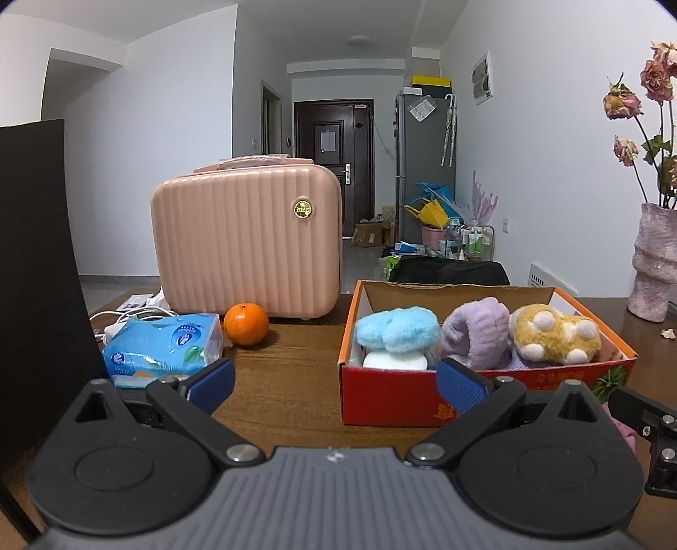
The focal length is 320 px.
**Quick check: how far is the blue tissue pack at (165,345) from the blue plush at (396,330)?**
0.253 m

**How far apart, point to point, are the red cardboard box at (406,391) and the pink hard case at (248,239)?**
0.310 m

**So how far away from us is the purple plush at (476,330) in this picture?**
0.304 m

**Looking at this photo, what's the depth of the pink hard case at (248,239)?**
0.446 m

**So how far is the yellow spotted plush at (554,334) from the purple plush at (476,330)?**
0.086 m

**How far back from the lens is the point at (92,218)?**
2.718 m

**which one is more distant the point at (140,104) or the yellow spotted plush at (554,334)**
The point at (140,104)

